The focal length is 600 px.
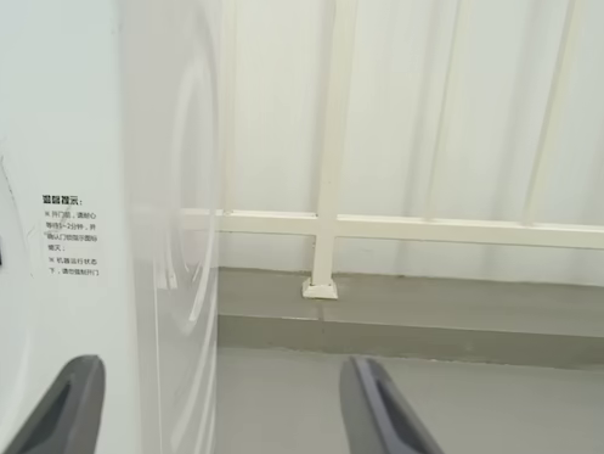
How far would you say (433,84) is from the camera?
4.361 feet

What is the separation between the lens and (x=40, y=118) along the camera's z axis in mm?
305

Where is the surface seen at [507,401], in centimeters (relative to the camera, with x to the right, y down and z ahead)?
(37.5, 32.2, 113.2)

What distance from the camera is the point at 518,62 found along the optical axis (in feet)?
4.336

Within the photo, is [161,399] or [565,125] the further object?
[565,125]

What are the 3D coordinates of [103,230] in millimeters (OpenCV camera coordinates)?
(-111, 1, 323)

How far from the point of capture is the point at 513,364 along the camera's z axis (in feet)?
4.161

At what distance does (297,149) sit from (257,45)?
0.222m

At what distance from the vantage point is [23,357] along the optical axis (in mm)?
355

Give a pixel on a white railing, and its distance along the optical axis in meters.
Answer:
[520,229], 1.353 meters

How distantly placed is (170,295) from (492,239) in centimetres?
105.5

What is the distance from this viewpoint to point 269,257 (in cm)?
142.7

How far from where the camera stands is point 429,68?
1.322 m

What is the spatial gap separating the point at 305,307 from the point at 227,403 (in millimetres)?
328

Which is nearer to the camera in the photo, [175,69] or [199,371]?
[175,69]

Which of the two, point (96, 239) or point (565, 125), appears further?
point (565, 125)

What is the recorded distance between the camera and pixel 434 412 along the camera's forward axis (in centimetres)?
106.9

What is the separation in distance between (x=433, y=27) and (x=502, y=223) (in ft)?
1.389
